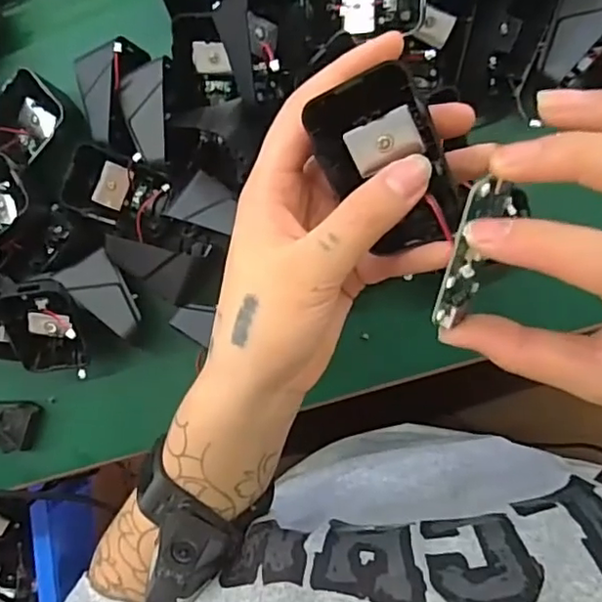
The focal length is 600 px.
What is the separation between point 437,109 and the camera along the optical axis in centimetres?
24.8

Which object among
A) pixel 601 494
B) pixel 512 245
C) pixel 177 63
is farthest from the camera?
pixel 177 63

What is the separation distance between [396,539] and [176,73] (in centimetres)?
30.1

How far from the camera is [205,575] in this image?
0.272 meters

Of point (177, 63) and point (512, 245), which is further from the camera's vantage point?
point (177, 63)

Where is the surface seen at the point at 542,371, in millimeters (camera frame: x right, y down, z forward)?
(88, 26, 235)

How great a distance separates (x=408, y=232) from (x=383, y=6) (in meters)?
0.175

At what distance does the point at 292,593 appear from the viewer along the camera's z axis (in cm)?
23.9

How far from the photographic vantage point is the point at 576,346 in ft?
0.762

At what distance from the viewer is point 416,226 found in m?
0.254

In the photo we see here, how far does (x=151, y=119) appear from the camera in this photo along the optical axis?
0.363 m

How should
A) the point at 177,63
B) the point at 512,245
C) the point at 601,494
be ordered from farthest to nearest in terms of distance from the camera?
the point at 177,63 > the point at 601,494 > the point at 512,245

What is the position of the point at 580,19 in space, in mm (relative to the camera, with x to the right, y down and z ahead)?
(155, -159, 362)

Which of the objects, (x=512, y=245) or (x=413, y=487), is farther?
(x=413, y=487)

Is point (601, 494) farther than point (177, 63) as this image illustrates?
No

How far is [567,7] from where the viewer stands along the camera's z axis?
1.195 ft

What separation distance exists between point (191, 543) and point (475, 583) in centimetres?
11.8

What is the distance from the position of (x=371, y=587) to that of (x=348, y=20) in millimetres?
309

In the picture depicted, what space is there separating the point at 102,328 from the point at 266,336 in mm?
176

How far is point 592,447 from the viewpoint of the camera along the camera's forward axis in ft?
1.498

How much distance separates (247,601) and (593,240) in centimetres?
18.6

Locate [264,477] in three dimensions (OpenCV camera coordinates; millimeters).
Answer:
(-20, 89, 301)

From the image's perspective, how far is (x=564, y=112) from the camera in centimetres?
19.7
